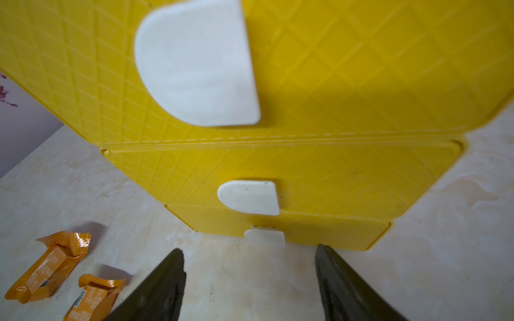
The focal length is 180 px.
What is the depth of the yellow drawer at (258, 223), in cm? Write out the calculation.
Real span ≈ 18.8 cm
Edges: (175, 215), (380, 237)
Apparent span = √((380 − 175)² + (237 − 215)²) = 206 px
Distance = focal length × real span / apparent span = 180 × 18.8 / 206 = 16.4 cm
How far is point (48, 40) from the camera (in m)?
0.07
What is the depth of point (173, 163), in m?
0.11
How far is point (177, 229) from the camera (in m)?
0.24
